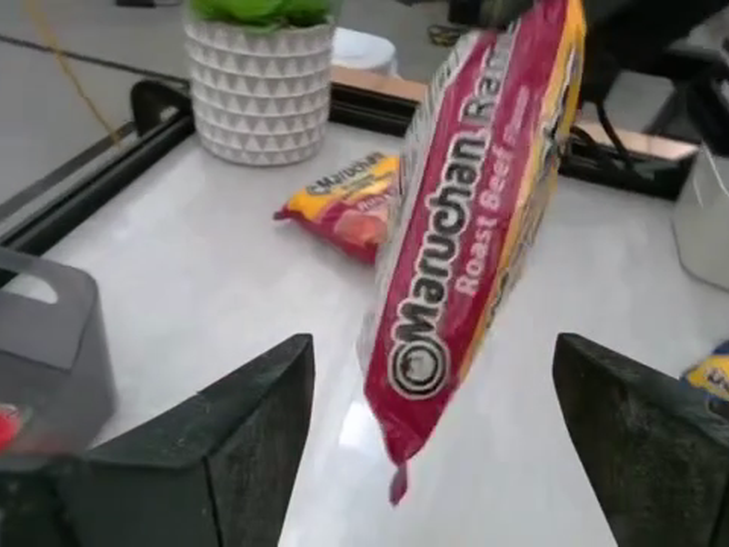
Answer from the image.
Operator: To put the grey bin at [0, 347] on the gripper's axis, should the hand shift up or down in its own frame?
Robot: down
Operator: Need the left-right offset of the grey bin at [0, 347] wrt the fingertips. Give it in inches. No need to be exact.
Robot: 10 inches left
